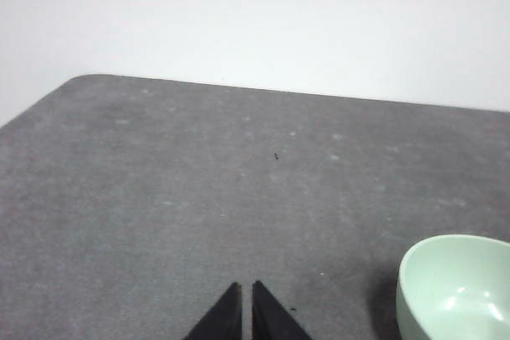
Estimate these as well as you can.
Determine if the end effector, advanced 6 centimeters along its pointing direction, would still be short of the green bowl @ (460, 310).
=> yes
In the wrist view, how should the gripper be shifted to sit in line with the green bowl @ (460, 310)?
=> right by 15.4 centimeters, down by 10.1 centimeters
